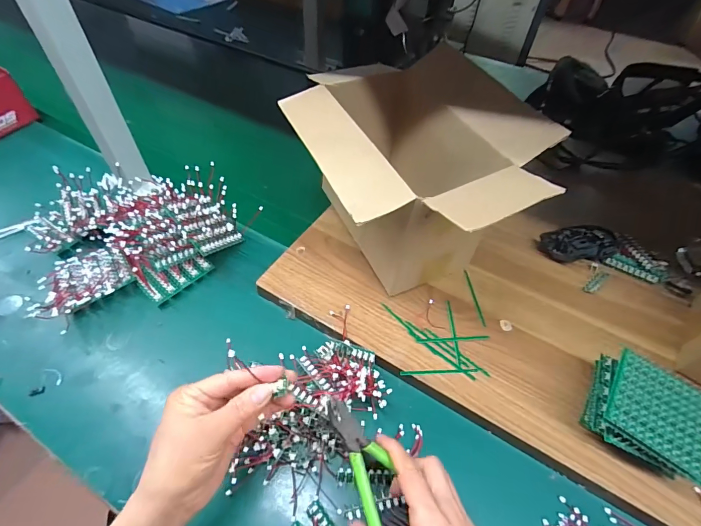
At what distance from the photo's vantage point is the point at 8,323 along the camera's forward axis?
46.7 cm

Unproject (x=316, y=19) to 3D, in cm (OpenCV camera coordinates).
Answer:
(-7.6, -54.7, 83.1)

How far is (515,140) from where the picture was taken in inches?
15.64

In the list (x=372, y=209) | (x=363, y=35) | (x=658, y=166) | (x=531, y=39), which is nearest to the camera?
(x=372, y=209)

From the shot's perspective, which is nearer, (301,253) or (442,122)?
(442,122)

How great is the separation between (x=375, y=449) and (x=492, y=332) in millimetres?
213

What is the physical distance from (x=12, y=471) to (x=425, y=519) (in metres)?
1.36

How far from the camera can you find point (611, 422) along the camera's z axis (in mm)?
331

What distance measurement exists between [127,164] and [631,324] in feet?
2.40

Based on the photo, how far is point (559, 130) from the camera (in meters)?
0.38

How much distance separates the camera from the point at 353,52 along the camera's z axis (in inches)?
35.00

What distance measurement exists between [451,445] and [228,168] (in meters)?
2.45

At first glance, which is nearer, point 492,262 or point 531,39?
point 492,262

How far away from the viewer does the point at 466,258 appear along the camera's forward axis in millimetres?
496

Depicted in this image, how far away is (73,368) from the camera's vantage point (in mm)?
431

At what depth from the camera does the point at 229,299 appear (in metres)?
0.50

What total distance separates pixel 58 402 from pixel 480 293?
510mm

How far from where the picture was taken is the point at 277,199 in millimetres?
2482

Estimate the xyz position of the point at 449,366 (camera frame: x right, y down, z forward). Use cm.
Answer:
(11.2, 11.7, 42.0)

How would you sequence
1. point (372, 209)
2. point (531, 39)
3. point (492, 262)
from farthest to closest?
1. point (531, 39)
2. point (492, 262)
3. point (372, 209)

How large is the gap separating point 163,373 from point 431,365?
307 mm

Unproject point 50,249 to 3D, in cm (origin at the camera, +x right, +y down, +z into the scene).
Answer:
(-40.6, -1.9, 50.0)

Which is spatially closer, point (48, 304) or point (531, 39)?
point (48, 304)
